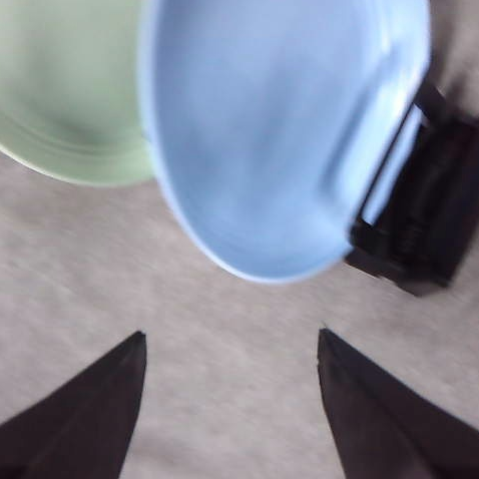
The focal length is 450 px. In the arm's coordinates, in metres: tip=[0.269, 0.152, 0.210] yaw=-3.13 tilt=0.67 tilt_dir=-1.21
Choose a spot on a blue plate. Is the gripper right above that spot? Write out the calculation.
Blue plate: pixel (272, 129)
Where the gripper would land: (301, 350)
Gap right in the picture ≈ -0.005 m
Gap up in the picture ≈ 0.118 m
Picture right, in the arm's axes = (cos(yaw), sin(yaw)) = (cos(-3.13), sin(-3.13)) = (-1.000, -0.012)
Picture up, in the arm's axes = (-sin(yaw), cos(yaw)) = (0.012, -1.000)
Move = gap right × picture right + gap up × picture up = -0.005 × (-1.000, -0.012) + 0.118 × (0.012, -1.000) = (0.006, -0.118) m
Goal = tip + move = (0.269, 0.152) + (0.006, -0.118) = (0.275, 0.034) m
Length of the move = √(0.006² + (-0.118)²) = 0.118 m
Lined up (within 0.02 m)? 0.118 ≥ 0.02, so no
